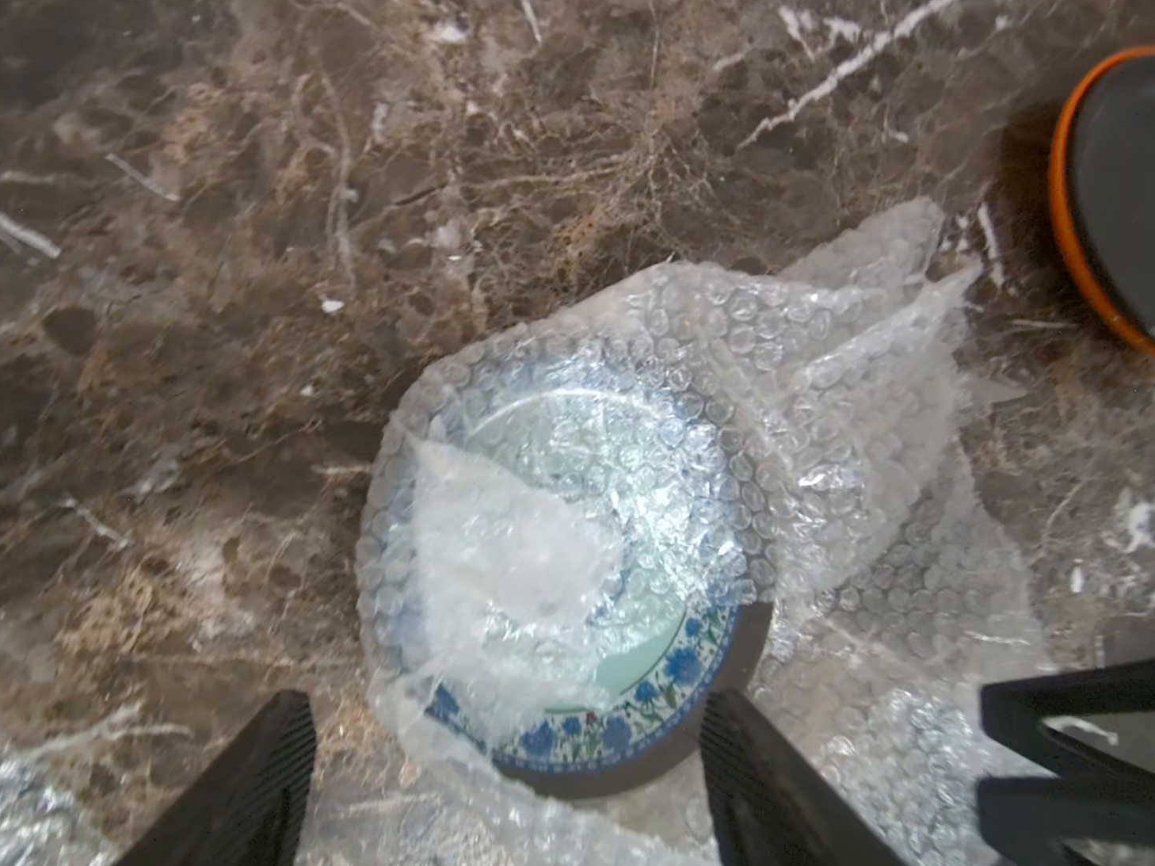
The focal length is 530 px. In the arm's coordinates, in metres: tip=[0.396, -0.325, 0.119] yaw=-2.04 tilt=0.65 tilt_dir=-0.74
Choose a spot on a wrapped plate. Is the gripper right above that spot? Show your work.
Wrapped plate: pixel (581, 739)
Spot straight below the gripper: (451, 611)
Error right in the image ≈ 0.047 m
Error up in the image ≈ -0.042 m
Image right, in the arm's axes = (cos(yaw), sin(yaw)) = (cos(-2.04), sin(-2.04)) = (-0.452, -0.892)
Image up, in the arm's axes = (-sin(yaw), cos(yaw)) = (0.892, -0.452)
Move = error right · image right + error up · image up = 0.047 · (-0.452, -0.892) + (-0.042) · (0.892, -0.452) = (-0.059, -0.023) m
Target = tip + move = (0.396, -0.325) + (-0.059, -0.023) = (0.337, -0.348) m
Length of the move = √((-0.059)² + (-0.023)²) = 0.063 m
Lined up (within 0.02 m)? 0.063 ≥ 0.02, so no
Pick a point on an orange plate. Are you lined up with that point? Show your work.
Orange plate: pixel (1057, 190)
Spot straight below the gripper: (451, 611)
Error right in the image ≈ 0.279 m
Error up in the image ≈ 0.169 m
Image right, in the arm's axes = (cos(yaw), sin(yaw)) = (cos(-2.04), sin(-2.04)) = (-0.452, -0.892)
Image up, in the arm's axes = (-sin(yaw), cos(yaw)) = (0.892, -0.452)
Move = error right · image right + error up · image up = 0.279 · (-0.452, -0.892) + 0.169 · (0.892, -0.452) = (0.025, -0.325) m
Target = tip + move = (0.396, -0.325) + (0.025, -0.325) = (0.421, -0.650) m
Length of the move = √(0.025² + (-0.325)²) = 0.326 m
Lined up (within 0.02 m)? 0.326 ≥ 0.02, so no
